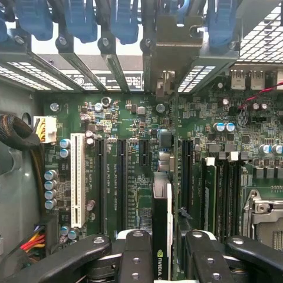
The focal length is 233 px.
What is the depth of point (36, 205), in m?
0.218
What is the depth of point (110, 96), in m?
0.220
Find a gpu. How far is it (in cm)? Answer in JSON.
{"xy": [160, 224], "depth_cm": 12.4}
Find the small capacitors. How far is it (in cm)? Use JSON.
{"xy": [49, 194], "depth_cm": 21.4}
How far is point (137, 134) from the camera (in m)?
0.222
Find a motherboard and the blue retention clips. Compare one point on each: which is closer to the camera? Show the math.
Motherboard: pixel (136, 126), depth: about 22.2 cm
Blue retention clips: pixel (124, 18), depth: about 9.5 cm
Depths: 9.5 < 22.2
Closer: blue retention clips
